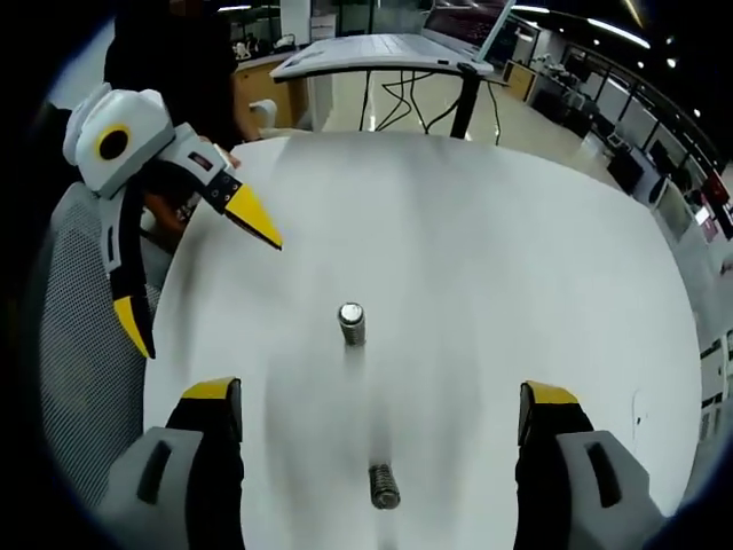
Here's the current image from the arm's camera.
depth order point (432,139) vs point (204,193) - farther = point (432,139)
more remote of point (533,152) and point (199,340) = point (533,152)
which farther point (385,138) or point (527,338) = point (385,138)
lens-to-point (480,348) distance (cm) = 18.6
Euclidean distance point (385,138) to point (199,340) (cm) = 36.5
